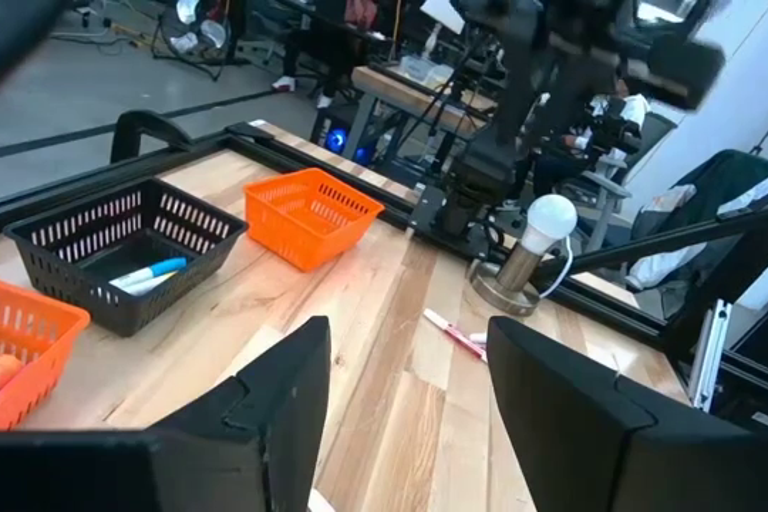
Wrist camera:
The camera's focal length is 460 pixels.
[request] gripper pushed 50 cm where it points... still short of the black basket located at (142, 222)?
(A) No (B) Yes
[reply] A
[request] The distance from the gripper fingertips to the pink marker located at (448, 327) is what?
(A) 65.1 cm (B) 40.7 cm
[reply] B
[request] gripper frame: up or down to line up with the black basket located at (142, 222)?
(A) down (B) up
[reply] A
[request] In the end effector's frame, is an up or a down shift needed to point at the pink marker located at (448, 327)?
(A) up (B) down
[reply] B
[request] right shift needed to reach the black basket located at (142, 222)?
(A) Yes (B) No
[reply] B
